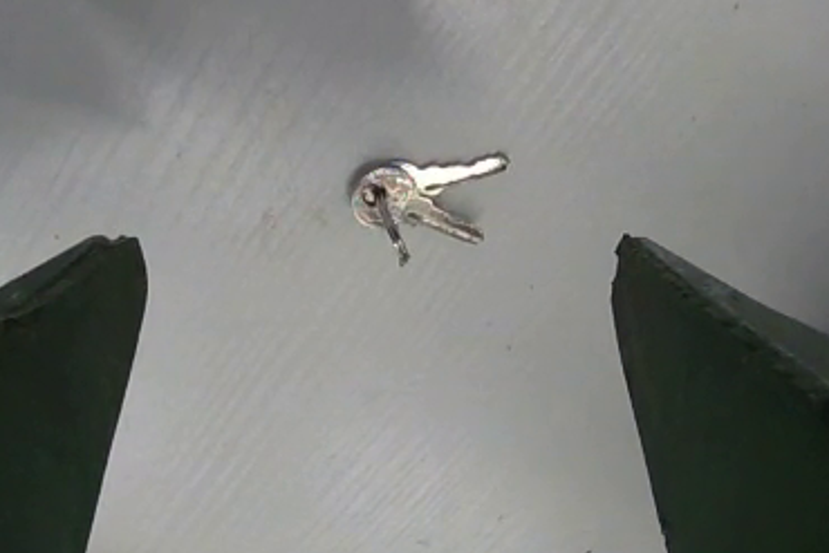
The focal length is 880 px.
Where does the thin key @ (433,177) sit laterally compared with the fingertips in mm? right by 13 mm
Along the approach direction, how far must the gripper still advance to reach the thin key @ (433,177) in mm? 42 mm
